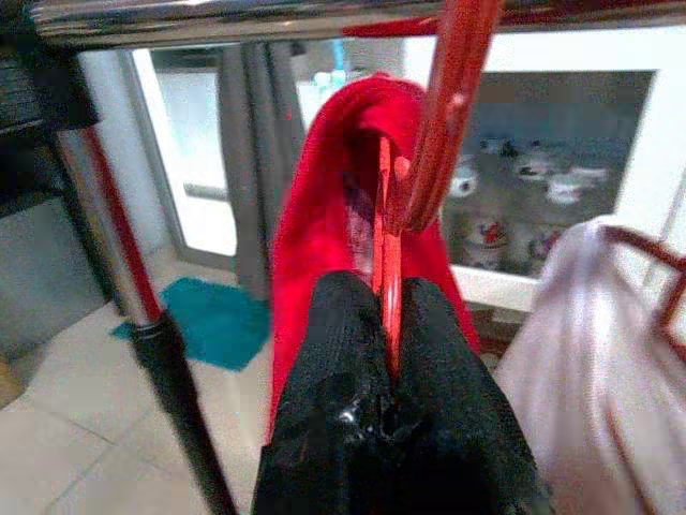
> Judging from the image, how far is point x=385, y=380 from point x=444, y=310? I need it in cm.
2.0
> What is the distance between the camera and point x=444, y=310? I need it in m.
0.076
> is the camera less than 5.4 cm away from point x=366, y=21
no
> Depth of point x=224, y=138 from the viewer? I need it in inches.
41.6
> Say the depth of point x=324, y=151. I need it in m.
0.128
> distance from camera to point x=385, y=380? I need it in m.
0.063
